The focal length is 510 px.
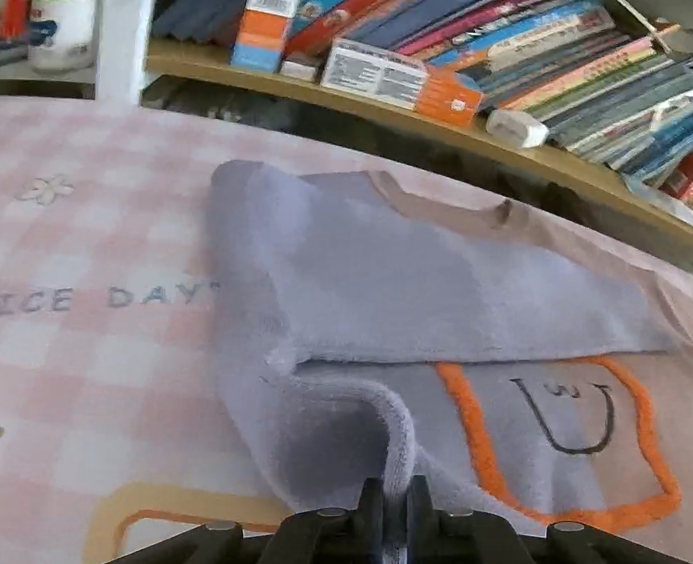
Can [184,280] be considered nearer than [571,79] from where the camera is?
Yes

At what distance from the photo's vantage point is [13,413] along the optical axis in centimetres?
17.1

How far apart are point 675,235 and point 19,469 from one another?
60.7 cm

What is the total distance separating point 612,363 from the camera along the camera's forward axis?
0.286 m

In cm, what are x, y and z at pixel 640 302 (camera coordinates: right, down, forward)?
(23.0, 0.9, 35.5)

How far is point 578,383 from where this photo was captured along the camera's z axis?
0.862ft

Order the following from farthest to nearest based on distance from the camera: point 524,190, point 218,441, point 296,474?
point 524,190 > point 218,441 > point 296,474

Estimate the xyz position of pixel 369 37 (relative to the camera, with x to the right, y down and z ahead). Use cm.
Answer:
(1.6, -23.8, 45.4)

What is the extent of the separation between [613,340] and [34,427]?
0.328 metres

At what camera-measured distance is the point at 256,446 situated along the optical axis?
17.9 centimetres

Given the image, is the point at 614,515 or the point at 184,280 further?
the point at 184,280

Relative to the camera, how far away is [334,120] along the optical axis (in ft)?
1.918

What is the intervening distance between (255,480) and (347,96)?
347 millimetres

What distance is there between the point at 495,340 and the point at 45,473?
22.8 cm

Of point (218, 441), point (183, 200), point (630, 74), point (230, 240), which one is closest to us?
point (218, 441)

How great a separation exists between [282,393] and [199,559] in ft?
0.353

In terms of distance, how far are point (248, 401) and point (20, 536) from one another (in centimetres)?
10.4

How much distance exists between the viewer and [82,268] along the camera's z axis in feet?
0.802

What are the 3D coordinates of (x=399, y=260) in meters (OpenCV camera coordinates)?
(0.031, -0.013, 0.302)

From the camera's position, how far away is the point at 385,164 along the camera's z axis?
42.7 centimetres

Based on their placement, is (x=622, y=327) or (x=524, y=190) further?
(x=524, y=190)

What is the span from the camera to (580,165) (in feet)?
1.640

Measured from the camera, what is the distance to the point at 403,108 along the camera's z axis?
0.445 m
